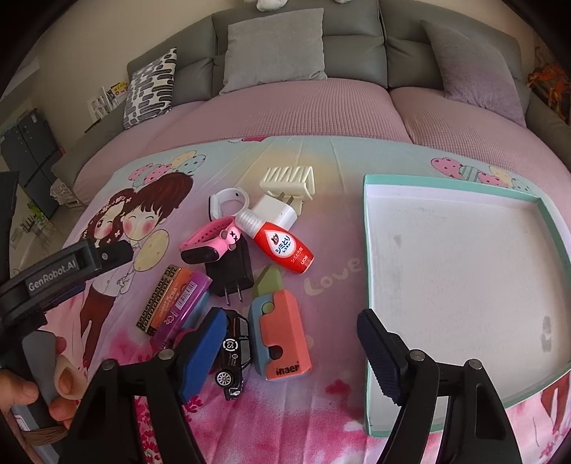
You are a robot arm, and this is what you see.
Can you tell me which is farther away, the black charger at (x=230, y=266) or the cartoon blanket at (x=321, y=410)?
the black charger
How far are the black charger at (x=230, y=266) and the cartoon blanket at (x=321, y=410) from each other? No need to be exact. Don't use digits.
one hundred forty-one millimetres
What's the range from the camera to the white watch at (x=227, y=196)? No need to be exact. Don't use digits.
two hundred fifty-seven millimetres
Depth reading at the black toy car at (x=232, y=353)? No need to be exact. Don't use digits.
one hundred forty-two millimetres
What is the true 3D distance from point (x=394, y=325) to the red bottle at (x=282, y=246)? No need to be exact. Don't use digits.
one hundred thirteen millimetres
